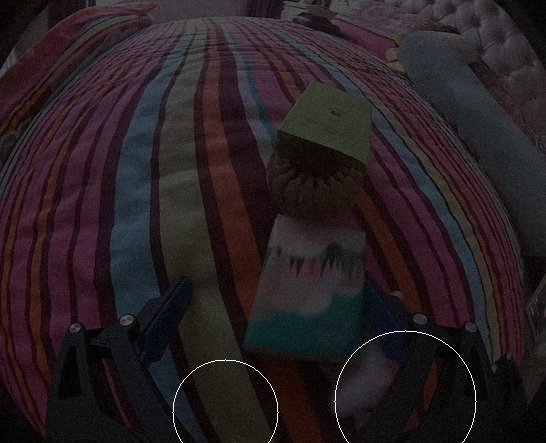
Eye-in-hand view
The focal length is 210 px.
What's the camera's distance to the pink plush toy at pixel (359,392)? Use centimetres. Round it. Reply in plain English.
I'd say 9 cm.
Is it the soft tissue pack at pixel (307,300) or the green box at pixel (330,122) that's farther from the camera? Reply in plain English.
Farther: the green box
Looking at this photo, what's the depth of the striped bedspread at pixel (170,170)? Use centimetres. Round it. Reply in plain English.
14 cm from the camera.
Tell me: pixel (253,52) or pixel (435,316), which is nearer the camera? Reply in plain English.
The nearer one is pixel (435,316).
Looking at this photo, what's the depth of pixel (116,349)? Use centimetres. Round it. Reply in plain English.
Around 5 cm.
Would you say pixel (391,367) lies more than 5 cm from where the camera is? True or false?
True
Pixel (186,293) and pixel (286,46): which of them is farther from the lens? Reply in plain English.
Pixel (286,46) is further away.
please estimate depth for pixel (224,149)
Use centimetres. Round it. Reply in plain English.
Maybe 15 cm.
